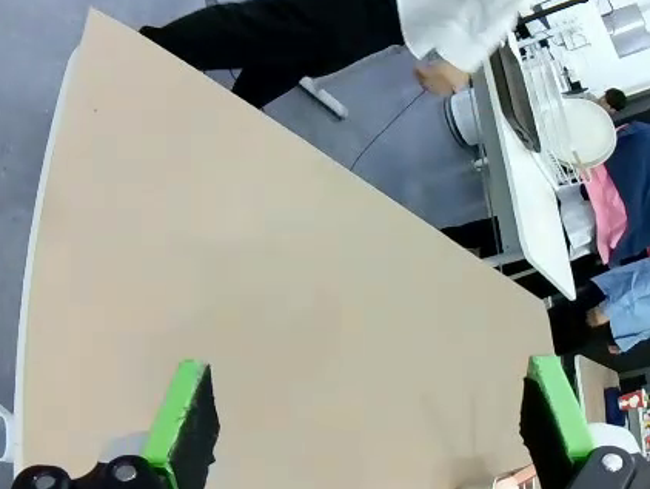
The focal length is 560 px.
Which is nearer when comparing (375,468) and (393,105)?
(375,468)

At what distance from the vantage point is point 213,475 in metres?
0.360

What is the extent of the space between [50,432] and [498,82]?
1.493 meters

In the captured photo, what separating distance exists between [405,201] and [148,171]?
93.69 inches

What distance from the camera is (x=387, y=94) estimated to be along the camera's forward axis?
2862 millimetres

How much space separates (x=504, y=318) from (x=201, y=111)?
0.700 meters

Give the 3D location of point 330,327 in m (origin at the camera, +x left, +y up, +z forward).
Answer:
(-0.005, -0.078, 0.519)

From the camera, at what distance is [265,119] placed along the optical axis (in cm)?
52.3

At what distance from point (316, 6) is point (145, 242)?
0.872 m

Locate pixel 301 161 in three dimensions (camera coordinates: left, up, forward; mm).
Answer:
(24, 83, 554)

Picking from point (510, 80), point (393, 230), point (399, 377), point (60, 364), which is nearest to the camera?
point (60, 364)

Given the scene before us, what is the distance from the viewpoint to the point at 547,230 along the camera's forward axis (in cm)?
154.1

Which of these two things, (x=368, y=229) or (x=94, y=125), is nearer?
(x=94, y=125)

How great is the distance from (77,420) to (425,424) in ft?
1.406

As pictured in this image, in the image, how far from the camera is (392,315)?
2.036 feet

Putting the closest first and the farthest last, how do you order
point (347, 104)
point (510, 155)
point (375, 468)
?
1. point (375, 468)
2. point (510, 155)
3. point (347, 104)

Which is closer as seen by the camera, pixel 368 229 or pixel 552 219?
pixel 368 229

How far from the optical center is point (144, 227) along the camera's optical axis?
372mm

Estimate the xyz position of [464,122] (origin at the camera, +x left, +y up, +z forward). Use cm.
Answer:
(-92.7, 81.0, 359.3)

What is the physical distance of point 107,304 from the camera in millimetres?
332

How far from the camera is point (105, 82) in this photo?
1.215 ft

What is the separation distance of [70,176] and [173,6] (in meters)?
1.563

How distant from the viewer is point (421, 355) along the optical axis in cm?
65.5
